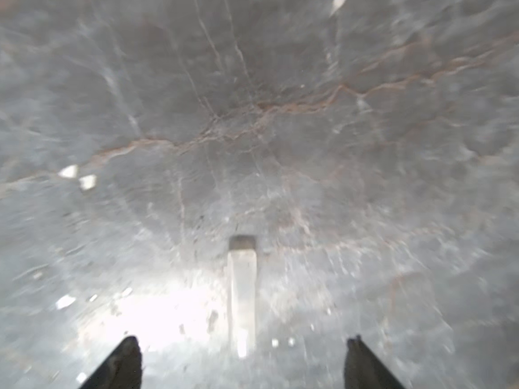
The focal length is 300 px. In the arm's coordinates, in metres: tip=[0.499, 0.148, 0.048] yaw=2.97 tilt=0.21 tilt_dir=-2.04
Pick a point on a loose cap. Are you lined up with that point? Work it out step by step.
Loose cap: pixel (241, 292)
Going straight down, the gripper lands at: (244, 287)
Offset right in the image ≈ 0.000 m
Offset up in the image ≈ -0.003 m
Image right, in the arm's axes = (cos(yaw), sin(yaw)) = (cos(2.97), sin(2.97)) = (-0.985, 0.171)
Image up, in the arm's axes = (-sin(yaw), cos(yaw)) = (-0.171, -0.985)
Move = offset right × image right + offset up × image up = 0.000 × (-0.985, 0.171) + (-0.003) × (-0.171, -0.985) = (0.001, 0.003) m
Target = tip + move = (0.499, 0.148) + (0.001, 0.003) = (0.500, 0.151) m
Length of the move = √(0.001² + 0.003²) = 0.003 m
Lined up (within 0.02 m)? 0.003 < 0.02, so yes
